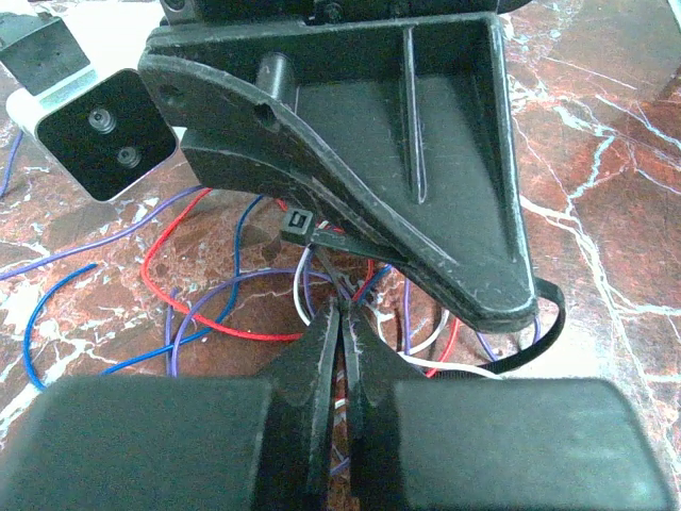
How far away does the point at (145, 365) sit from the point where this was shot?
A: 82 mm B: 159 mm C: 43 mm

B: 159 mm

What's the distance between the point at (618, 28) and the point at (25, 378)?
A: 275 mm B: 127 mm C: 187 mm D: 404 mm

D: 404 mm

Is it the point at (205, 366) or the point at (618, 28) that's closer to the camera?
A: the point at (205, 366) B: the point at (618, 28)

A: the point at (205, 366)

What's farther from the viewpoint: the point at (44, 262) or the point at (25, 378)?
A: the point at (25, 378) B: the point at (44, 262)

B: the point at (44, 262)

